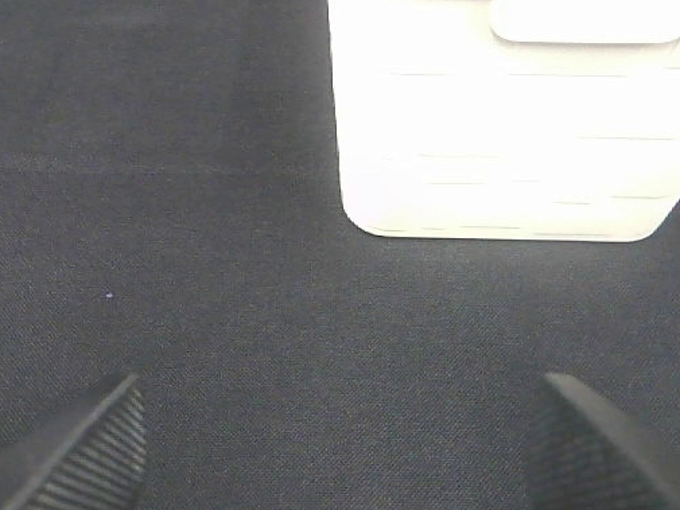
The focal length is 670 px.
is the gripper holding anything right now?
no, nothing
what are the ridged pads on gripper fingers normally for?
They add grip so objects don't slip out when the fingers close.
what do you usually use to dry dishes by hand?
a dish towel
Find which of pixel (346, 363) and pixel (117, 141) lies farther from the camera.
pixel (117, 141)
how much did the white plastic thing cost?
can't tell from the photo
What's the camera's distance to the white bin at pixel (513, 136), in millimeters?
362
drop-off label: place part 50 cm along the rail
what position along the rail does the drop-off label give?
The label says 50 cm along the rail.
